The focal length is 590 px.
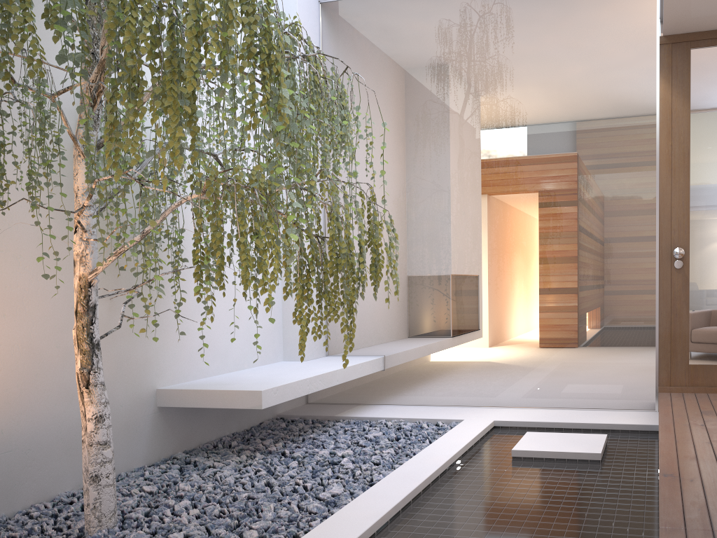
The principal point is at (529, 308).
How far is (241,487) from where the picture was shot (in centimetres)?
289

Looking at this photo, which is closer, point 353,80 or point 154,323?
point 154,323

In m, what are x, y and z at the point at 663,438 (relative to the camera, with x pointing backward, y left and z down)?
(-2.93, -0.71, 0.65)

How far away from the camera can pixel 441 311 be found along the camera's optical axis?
4487 mm

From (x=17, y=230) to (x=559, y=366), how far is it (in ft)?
10.3

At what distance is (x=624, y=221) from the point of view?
4.16 meters

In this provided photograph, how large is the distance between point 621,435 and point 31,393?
308cm

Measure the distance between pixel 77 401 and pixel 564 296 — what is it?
2885mm

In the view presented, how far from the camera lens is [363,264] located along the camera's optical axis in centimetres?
238

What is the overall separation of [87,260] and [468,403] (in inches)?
105

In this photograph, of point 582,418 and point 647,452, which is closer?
point 647,452

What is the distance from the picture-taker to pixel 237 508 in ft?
8.47

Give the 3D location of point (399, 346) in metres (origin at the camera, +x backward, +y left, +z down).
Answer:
(-4.57, 0.96, 0.29)

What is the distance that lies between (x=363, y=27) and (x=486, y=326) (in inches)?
98.5

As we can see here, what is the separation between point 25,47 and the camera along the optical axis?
2.65 m

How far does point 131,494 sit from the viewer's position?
281 cm

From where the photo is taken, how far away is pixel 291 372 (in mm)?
3863

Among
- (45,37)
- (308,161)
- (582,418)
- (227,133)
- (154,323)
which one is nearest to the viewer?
(227,133)

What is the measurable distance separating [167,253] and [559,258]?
2.47 m

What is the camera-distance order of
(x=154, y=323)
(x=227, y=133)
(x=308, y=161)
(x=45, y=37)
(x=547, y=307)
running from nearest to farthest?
(x=227, y=133)
(x=308, y=161)
(x=45, y=37)
(x=154, y=323)
(x=547, y=307)

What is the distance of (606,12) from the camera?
4.12 metres

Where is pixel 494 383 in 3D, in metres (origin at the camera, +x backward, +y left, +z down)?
(-4.42, 0.21, 0.56)

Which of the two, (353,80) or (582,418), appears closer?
(582,418)
